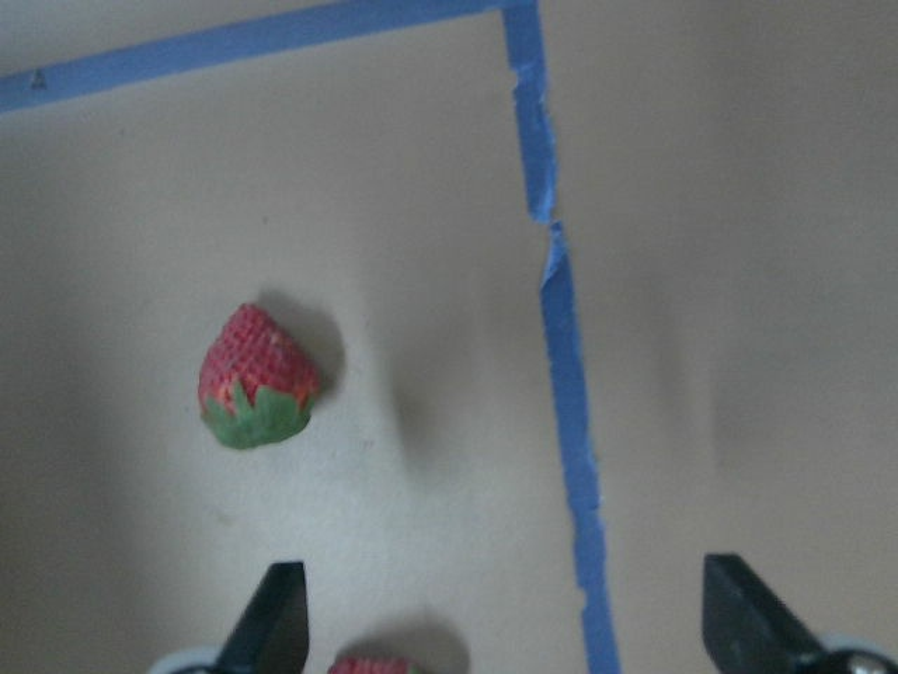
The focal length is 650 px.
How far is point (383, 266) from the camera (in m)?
0.19
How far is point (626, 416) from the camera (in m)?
0.19
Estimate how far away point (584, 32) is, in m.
0.17
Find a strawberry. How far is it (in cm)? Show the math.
Pixel: (257, 392)
Edge pixels: (211, 345), (298, 431)
Size in the image = √((298 - 211)² + (431 - 345)²) = 122 px
Physical size ≈ 3.3 cm
Depth = focal length × physical size / size in the image = 650 × 3.3 / 122 = 17.6 cm
